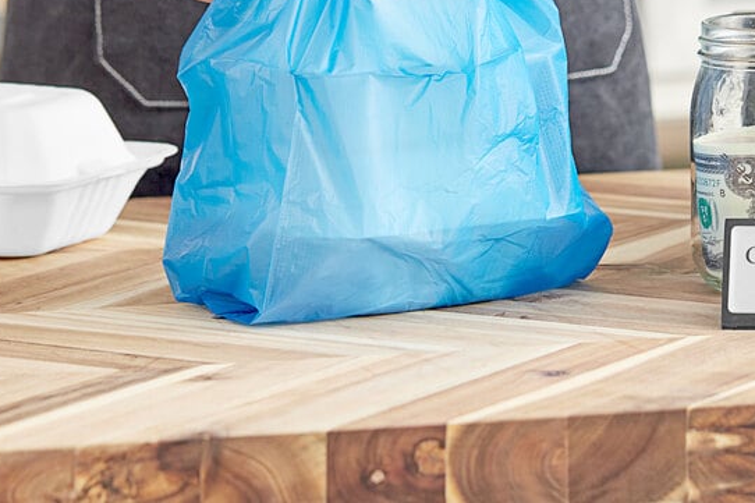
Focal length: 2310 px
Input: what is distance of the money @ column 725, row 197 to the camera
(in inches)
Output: That's 50.5 in.
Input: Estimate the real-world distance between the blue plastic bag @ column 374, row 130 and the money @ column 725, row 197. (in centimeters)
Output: Around 19.9 cm.
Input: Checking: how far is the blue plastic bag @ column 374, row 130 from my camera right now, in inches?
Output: 49.8 in from the camera.
